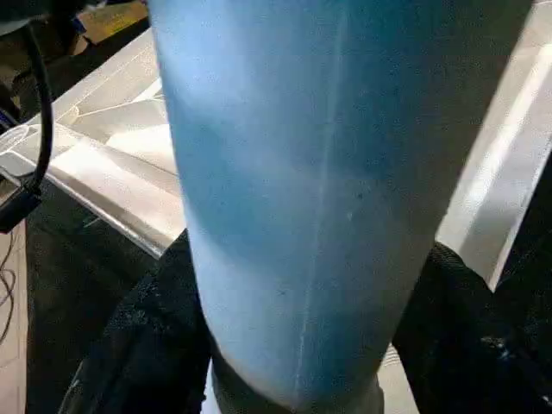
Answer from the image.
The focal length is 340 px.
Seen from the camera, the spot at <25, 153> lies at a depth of 400 millimeters.
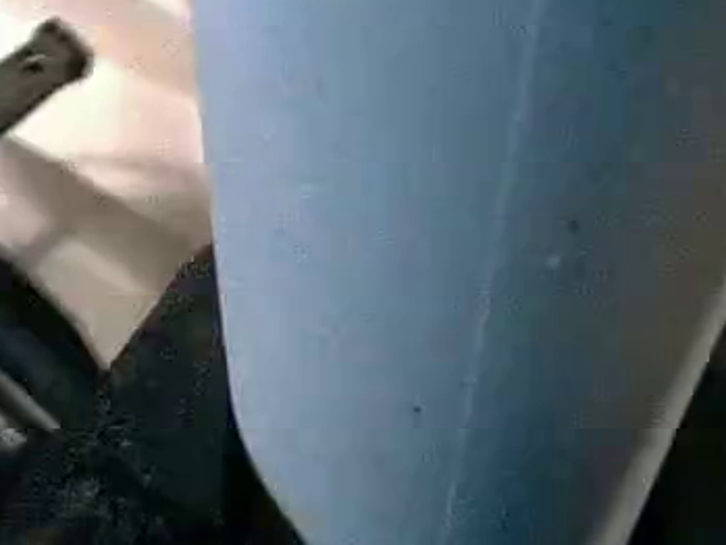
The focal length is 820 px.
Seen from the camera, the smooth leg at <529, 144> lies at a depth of 46 millimeters.
